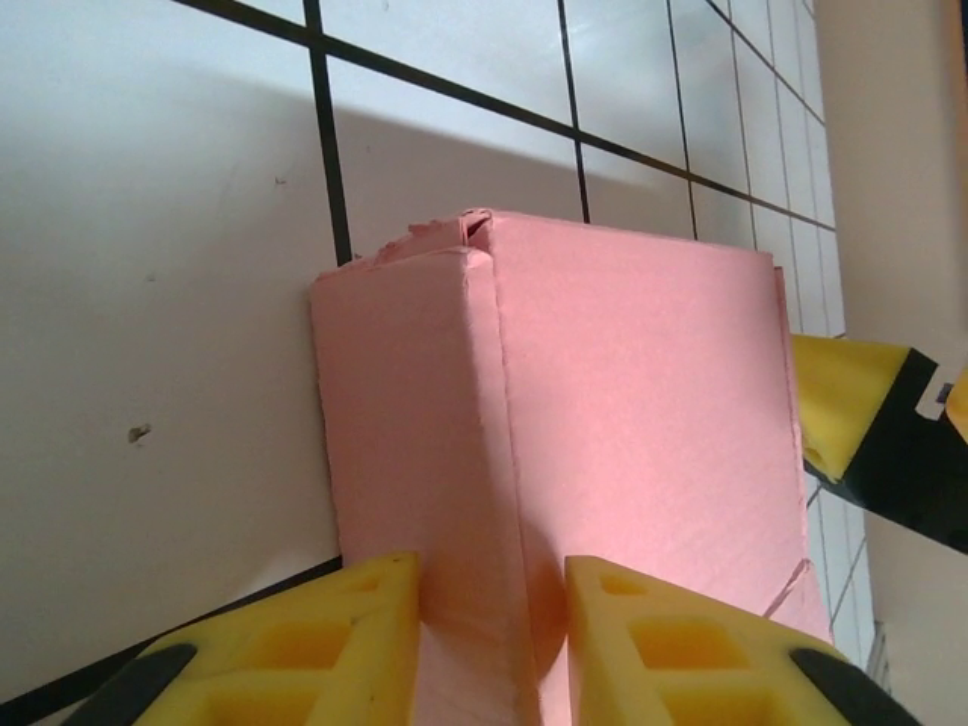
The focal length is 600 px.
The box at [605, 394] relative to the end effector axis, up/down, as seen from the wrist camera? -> 20 millimeters up
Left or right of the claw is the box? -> right
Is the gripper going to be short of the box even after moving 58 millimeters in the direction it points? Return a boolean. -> false
